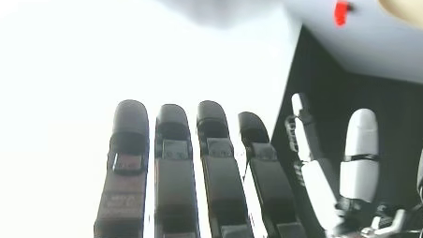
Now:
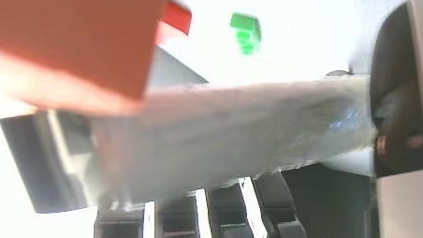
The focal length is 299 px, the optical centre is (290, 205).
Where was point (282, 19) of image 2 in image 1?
out of view
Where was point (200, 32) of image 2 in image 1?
out of view
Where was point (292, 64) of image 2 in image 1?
out of view
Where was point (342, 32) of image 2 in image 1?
out of view
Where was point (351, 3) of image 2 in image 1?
out of view
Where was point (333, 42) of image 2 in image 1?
out of view
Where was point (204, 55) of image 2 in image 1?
out of view
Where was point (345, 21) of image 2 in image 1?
out of view
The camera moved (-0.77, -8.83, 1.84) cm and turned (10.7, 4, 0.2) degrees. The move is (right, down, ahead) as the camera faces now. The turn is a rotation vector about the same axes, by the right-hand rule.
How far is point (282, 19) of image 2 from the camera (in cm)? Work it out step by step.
In image 1: out of view, so can't triangulate
Estimated depth ~ 18.5 cm
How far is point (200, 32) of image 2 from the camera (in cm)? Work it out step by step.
In image 1: out of view, so can't triangulate
Estimated depth ~ 21.9 cm
